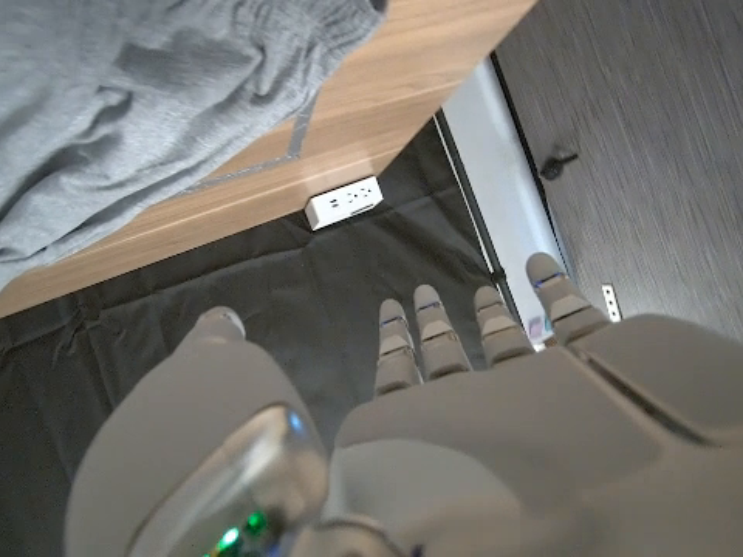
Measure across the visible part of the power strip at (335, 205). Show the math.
Physical size ≈ 15.3 cm
Edge pixels: (307, 216), (380, 190)
Size in pixels = sqrt((380 - 307)^2 + (216 - 190)^2) = 77 px
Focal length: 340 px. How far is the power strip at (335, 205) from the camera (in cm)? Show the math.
Distance from the camera = focal length * physical size / size in pixels = 340 * 15.3 / 77 = 67.6 cm
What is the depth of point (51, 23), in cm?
11.7
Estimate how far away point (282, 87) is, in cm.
21.9
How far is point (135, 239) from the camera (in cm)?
47.5
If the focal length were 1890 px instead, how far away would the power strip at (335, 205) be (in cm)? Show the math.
Distance from the camera = focal length * physical size / size in pixels = 1890 * 15.3 / 77 = 375.5 cm
